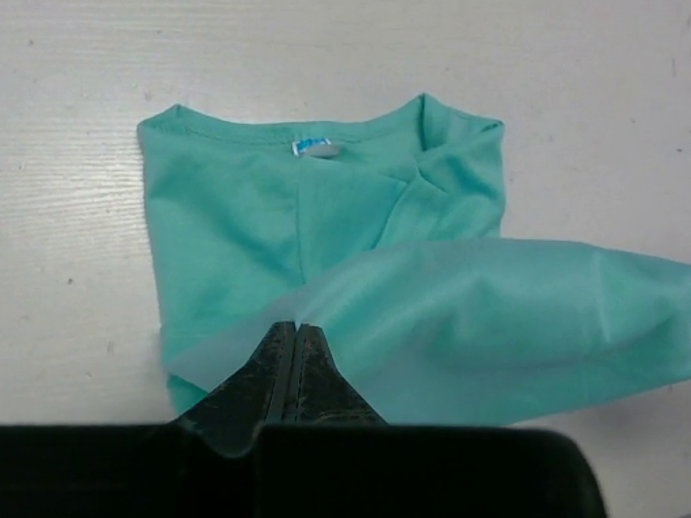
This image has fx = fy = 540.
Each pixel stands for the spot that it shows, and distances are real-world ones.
Operator: Pixel <499, 148> from pixel <673, 318>, distance?
Robot: 18.5 cm or so.
Operator: How far back from the lens is pixel <673, 318>?
Robot: It's 22.9 cm away.
Operator: Give the depth of pixel <580, 352> relative to the camera.
Robot: I'd say 22.1 cm.
Operator: Give me the depth of pixel <55, 192>.
Robot: 29.9 cm, roughly.
Operator: farther from camera: pixel <499, 148> or pixel <207, 287>?
Robot: Pixel <499, 148>.
